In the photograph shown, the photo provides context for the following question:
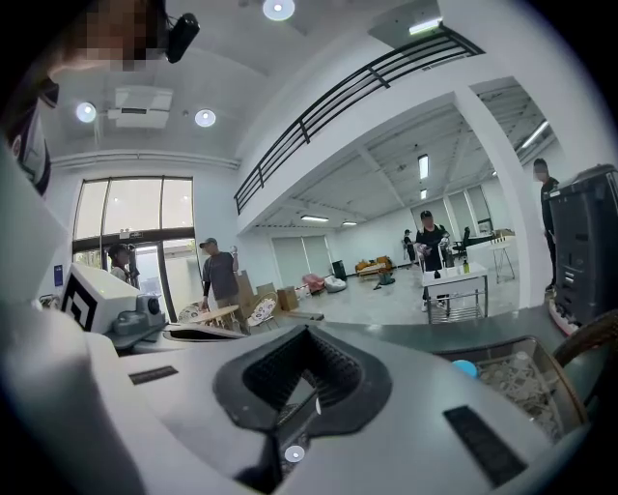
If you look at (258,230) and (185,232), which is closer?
(185,232)

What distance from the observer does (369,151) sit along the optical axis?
204.4 centimetres

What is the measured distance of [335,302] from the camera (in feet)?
12.448

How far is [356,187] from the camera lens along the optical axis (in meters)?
3.227

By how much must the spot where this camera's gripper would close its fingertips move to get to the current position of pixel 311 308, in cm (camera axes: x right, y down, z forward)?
(7.3, 142.6, 363.7)

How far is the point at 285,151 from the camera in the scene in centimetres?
240.2

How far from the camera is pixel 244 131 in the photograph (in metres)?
3.096

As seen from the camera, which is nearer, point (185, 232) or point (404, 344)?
point (404, 344)

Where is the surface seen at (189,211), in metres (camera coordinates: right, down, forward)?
(-3.269, -1.156, 3.271)

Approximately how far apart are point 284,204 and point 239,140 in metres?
2.610

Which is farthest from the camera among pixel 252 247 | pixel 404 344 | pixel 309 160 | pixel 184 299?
pixel 252 247

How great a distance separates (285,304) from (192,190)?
4193 millimetres

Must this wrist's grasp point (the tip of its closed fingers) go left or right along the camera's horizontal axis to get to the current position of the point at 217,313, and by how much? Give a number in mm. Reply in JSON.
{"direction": "left", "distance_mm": 972}

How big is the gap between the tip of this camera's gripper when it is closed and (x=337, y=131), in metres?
2.247

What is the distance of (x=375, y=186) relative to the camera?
328.7cm

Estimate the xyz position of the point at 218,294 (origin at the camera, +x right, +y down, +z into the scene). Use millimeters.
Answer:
(-1251, 569, 1800)

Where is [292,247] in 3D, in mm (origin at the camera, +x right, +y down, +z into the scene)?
(-620, -195, 5334)

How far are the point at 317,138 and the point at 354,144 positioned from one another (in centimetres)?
58.9

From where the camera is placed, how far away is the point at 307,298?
495.2 centimetres

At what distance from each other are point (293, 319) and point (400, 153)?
3.931 m

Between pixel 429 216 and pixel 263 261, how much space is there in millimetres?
4140

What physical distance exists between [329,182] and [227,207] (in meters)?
2.956

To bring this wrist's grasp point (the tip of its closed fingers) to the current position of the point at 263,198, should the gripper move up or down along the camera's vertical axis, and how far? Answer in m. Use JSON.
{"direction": "up", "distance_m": 1.166}

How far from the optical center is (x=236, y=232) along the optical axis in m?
3.874

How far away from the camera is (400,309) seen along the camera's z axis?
223.7 cm

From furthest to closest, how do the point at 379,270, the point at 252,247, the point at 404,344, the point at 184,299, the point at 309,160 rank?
the point at 379,270 > the point at 252,247 > the point at 184,299 > the point at 309,160 > the point at 404,344

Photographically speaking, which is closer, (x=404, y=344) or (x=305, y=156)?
(x=404, y=344)
